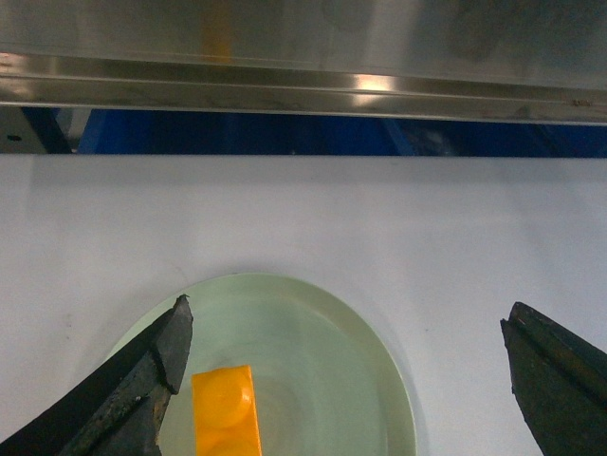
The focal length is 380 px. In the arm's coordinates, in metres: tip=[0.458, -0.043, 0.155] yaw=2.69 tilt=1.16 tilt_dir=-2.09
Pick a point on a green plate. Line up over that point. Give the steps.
Green plate: pixel (332, 393)
Where the gripper would land: (288, 426)
Error right in the image ≈ 0.027 m
Error up in the image ≈ 0.018 m
Image right, in the arm's axes = (cos(yaw), sin(yaw)) = (cos(2.69), sin(2.69)) = (-0.900, 0.436)
Image up, in the arm's axes = (-sin(yaw), cos(yaw)) = (-0.436, -0.900)
Move = error right · image right + error up · image up = 0.027 · (-0.900, 0.436) + 0.018 · (-0.436, -0.900) = (-0.032, -0.004) m
Goal = tip + move = (0.458, -0.043) + (-0.032, -0.004) = (0.426, -0.047) m
Length of the move = √((-0.032)² + (-0.004)²) = 0.032 m
Lined up already (within 0.02 m)? 0.032 ≥ 0.02, so no
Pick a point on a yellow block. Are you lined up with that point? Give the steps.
Yellow block: pixel (226, 429)
Where the gripper would land: (288, 426)
Error right in the image ≈ -0.032 m
Error up in the image ≈ -0.011 m
Image right, in the arm's axes = (cos(yaw), sin(yaw)) = (cos(2.69), sin(2.69)) = (-0.900, 0.436)
Image up, in the arm's axes = (-sin(yaw), cos(yaw)) = (-0.436, -0.900)
Move = error right · image right + error up · image up = -0.032 · (-0.900, 0.436) + (-0.011) · (-0.436, -0.900) = (0.034, -0.004) m
Goal = tip + move = (0.458, -0.043) + (0.034, -0.004) = (0.492, -0.047) m
Length of the move = √(0.034² + (-0.004)²) = 0.034 m
Lined up (within 0.02 m)? 0.034 ≥ 0.02, so no
